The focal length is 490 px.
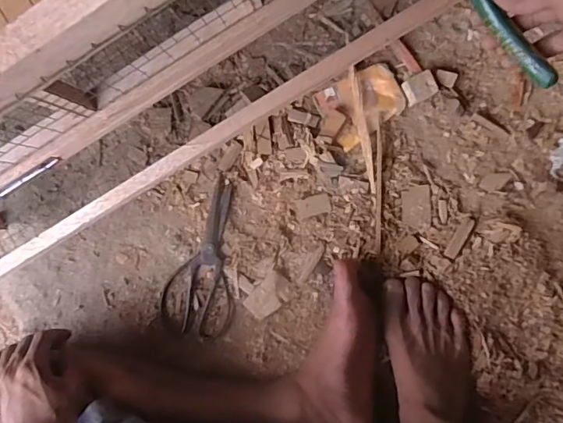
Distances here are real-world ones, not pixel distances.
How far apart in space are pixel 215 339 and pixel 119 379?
12.5 cm

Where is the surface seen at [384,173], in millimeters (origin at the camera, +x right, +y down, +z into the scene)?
(122, -45, 580)

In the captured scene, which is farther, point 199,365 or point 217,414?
point 199,365

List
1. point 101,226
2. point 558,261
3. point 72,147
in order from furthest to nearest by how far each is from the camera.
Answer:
1. point 101,226
2. point 558,261
3. point 72,147

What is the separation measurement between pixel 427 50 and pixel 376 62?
0.199 feet

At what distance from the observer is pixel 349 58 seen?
502mm

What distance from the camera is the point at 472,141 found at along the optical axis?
1.858ft

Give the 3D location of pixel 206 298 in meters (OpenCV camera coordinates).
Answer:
(-0.094, 0.109, 0.610)

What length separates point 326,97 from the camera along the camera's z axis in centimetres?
59.8

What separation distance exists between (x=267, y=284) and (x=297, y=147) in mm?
172

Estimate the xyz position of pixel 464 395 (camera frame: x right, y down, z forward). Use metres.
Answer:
(0.210, 0.211, 0.560)

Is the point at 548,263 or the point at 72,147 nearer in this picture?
the point at 72,147

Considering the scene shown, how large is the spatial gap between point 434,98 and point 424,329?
26.8 cm

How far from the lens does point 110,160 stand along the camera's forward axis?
2.074ft

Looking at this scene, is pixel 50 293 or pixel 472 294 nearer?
pixel 472 294

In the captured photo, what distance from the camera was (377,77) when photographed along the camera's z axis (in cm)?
57.8

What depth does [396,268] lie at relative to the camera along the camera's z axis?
58.1 cm

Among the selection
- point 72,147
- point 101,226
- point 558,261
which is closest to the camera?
point 72,147

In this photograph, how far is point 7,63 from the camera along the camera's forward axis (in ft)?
0.68

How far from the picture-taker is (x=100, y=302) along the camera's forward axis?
2.047 feet

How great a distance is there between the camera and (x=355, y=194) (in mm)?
586

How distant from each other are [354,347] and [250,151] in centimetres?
26.4

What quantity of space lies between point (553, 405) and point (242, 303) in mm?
379
